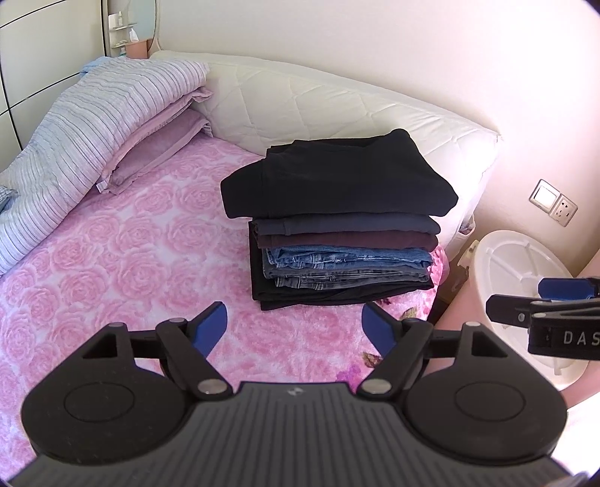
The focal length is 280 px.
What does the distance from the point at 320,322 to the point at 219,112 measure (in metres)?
0.727

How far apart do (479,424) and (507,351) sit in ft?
0.115

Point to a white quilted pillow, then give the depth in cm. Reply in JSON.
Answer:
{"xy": [338, 109], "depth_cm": 65.9}

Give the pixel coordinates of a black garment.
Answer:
(338,180)

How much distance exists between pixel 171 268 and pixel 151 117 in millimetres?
429

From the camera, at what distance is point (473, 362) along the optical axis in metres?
0.063

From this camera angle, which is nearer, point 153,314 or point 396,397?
point 396,397

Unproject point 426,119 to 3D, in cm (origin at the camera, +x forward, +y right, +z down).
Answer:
(56.6, 31.1, -29.0)

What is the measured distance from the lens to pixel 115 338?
3.01 inches

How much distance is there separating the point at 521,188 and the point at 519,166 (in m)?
0.067

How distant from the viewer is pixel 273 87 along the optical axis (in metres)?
0.719

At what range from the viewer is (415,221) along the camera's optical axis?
16.63 inches

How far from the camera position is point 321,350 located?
44.5 centimetres

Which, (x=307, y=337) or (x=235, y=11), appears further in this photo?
(x=235, y=11)

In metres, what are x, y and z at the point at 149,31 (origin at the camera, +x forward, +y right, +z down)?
(1.076, -0.810, -1.177)

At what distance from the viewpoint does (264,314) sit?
49.3 centimetres

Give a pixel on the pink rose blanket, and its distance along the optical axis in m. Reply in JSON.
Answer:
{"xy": [113, 255], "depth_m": 0.563}

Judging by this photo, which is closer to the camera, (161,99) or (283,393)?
(283,393)

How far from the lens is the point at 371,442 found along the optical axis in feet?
0.147

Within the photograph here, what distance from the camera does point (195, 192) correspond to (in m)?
0.726
